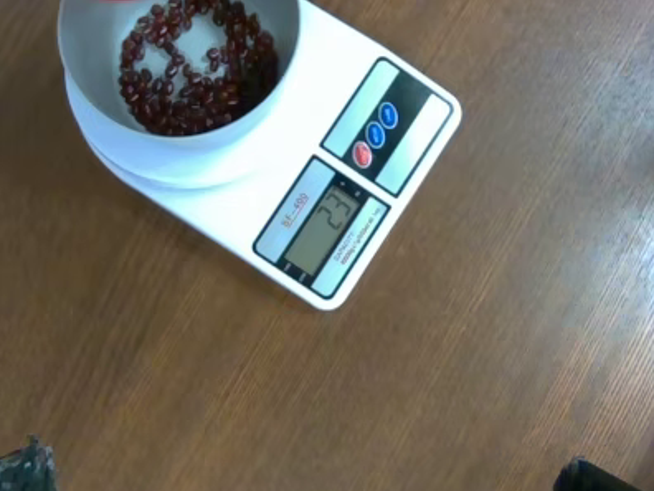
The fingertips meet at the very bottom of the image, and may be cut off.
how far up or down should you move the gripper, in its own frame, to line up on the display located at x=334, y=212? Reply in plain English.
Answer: Go 23 millimetres down.
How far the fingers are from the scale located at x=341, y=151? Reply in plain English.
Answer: Approximately 253 millimetres.
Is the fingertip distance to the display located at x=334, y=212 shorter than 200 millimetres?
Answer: no
